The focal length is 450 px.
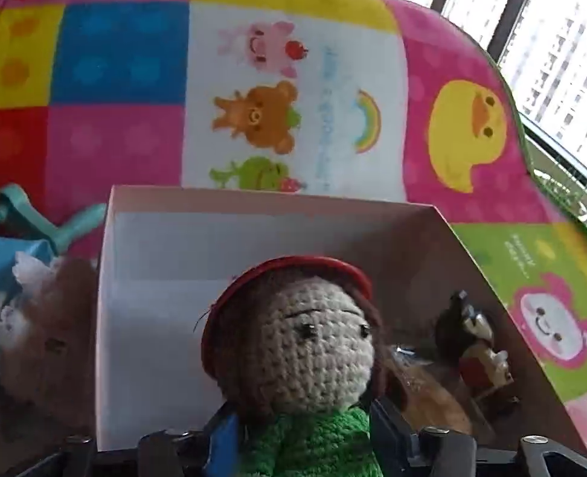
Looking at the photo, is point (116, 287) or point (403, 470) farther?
point (116, 287)

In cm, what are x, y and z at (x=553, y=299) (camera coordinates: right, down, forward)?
(24.3, 5.0, 37.0)

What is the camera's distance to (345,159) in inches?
15.02

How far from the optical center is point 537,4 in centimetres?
208.6

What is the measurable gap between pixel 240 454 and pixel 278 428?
13mm

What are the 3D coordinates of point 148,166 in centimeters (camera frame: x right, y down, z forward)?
(-10.4, -5.4, 31.1)

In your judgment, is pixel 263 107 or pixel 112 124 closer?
pixel 112 124

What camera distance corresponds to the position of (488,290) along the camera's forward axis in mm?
227

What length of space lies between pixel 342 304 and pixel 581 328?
33.7cm

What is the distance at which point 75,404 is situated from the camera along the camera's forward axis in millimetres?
179

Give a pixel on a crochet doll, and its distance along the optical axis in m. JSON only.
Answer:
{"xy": [314, 381], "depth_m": 0.119}

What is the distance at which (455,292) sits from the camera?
0.833 feet

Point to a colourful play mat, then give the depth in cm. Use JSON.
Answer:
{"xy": [292, 84], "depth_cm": 35.3}

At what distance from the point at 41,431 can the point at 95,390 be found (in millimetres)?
80

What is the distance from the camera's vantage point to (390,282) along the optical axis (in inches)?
12.08

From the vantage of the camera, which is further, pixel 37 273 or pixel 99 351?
pixel 37 273

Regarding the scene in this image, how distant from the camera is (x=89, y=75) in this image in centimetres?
28.9

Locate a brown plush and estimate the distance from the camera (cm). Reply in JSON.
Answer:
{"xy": [54, 344], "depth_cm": 17.5}

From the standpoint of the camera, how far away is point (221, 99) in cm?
33.0

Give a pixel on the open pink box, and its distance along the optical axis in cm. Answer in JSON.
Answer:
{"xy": [135, 326], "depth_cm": 23.2}

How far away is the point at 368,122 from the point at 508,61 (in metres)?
2.524
